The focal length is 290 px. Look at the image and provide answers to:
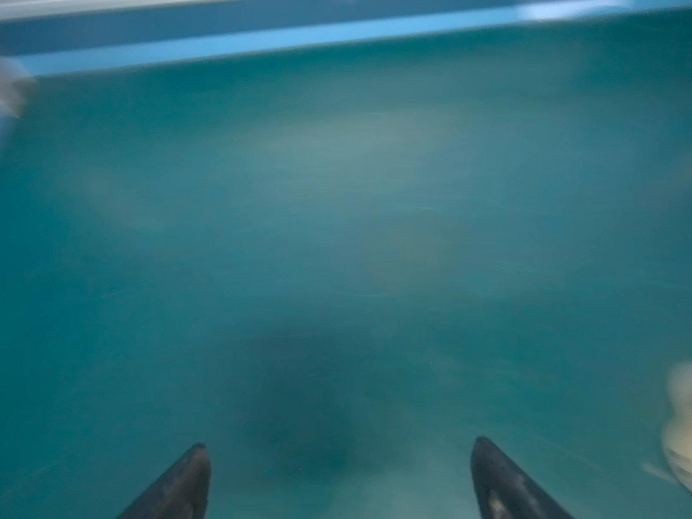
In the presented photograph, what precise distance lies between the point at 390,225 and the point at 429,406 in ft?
0.44

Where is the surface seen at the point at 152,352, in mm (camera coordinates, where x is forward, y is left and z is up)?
(195, 136, -61)

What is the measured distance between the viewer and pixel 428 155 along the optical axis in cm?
29.2

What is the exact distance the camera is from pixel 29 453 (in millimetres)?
164

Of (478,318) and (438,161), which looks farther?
(438,161)

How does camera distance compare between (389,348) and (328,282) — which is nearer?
(389,348)

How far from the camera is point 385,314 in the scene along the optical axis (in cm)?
21.2

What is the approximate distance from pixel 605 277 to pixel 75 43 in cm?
53.8

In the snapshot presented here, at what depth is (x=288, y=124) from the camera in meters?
0.31

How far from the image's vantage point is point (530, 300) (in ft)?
0.72

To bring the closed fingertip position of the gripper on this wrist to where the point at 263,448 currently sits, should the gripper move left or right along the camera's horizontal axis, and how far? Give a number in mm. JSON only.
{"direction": "left", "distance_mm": 48}

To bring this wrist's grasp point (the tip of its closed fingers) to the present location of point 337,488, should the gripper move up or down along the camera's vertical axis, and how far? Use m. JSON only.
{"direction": "down", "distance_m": 0.066}

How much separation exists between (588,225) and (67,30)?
0.52 m

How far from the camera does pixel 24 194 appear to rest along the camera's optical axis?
0.860ft

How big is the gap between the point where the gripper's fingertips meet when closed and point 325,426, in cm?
9.5

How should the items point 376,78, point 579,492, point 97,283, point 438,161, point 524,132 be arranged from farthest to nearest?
point 376,78
point 524,132
point 438,161
point 97,283
point 579,492

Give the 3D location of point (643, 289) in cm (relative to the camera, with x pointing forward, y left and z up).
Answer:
(22.6, -22.6, -2.1)

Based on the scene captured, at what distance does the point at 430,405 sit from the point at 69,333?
10.17 inches

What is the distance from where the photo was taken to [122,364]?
0.19 metres

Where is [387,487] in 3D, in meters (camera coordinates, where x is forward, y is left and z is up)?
(0.160, -0.024, -0.125)

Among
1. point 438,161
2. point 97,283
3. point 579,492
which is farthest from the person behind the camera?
point 438,161

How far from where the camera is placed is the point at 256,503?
0.507 ft

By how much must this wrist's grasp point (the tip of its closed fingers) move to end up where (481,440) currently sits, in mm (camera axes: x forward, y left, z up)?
(0, -47, 5)

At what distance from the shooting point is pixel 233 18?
0.32 m

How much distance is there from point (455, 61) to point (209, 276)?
0.36 m

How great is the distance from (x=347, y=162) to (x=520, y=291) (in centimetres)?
18.2

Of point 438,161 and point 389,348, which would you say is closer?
point 389,348
